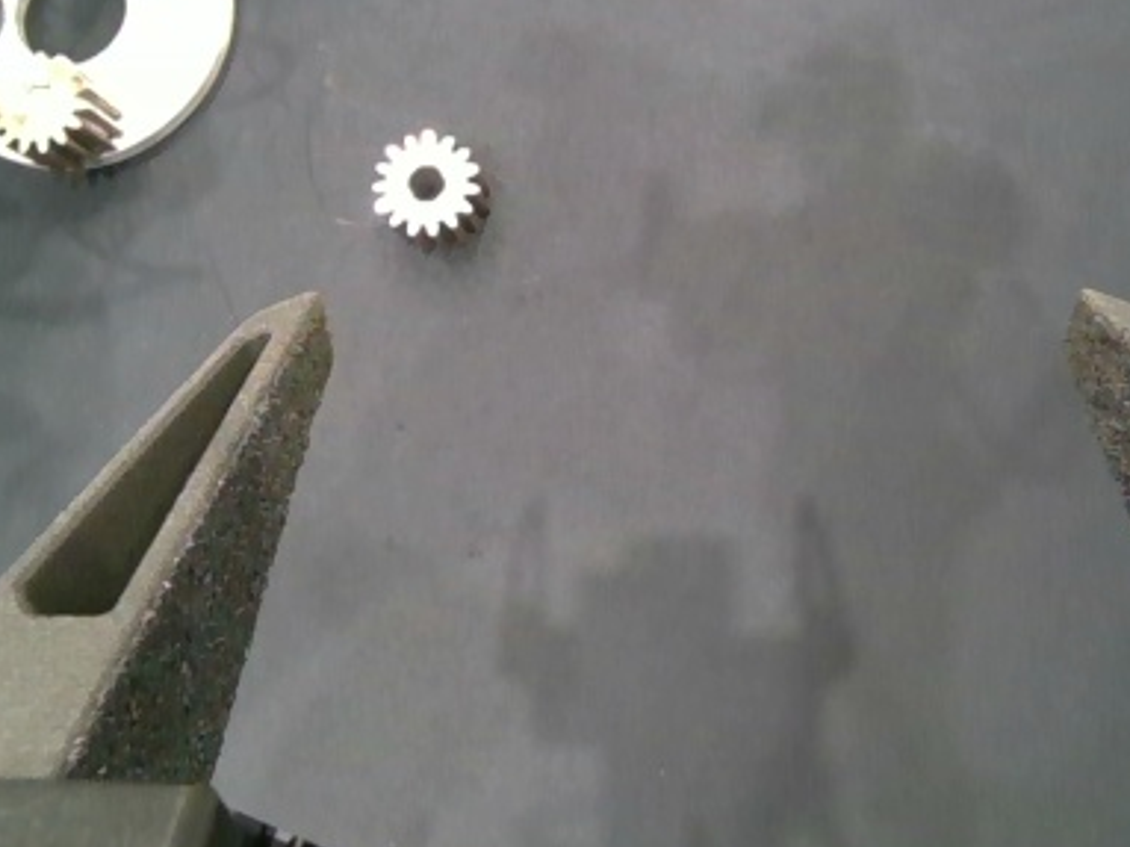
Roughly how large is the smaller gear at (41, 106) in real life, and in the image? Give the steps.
Physical size ≈ 5.4 cm
Endpoints: (5, 70), (95, 160)
Size in the image = √((95 - 5)² + (160 - 70)²) = 127 px
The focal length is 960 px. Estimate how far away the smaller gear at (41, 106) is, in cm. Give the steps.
Distance from the camera = focal length × physical size / size in the image = 960 × 5.4 / 127 = 40.8 cm
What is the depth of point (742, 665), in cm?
36.6
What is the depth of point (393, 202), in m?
0.373
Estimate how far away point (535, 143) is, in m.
0.399
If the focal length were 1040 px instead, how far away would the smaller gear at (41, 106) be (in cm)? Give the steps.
Distance from the camera = focal length × physical size / size in the image = 1040 × 5.4 / 127 = 44.2 cm
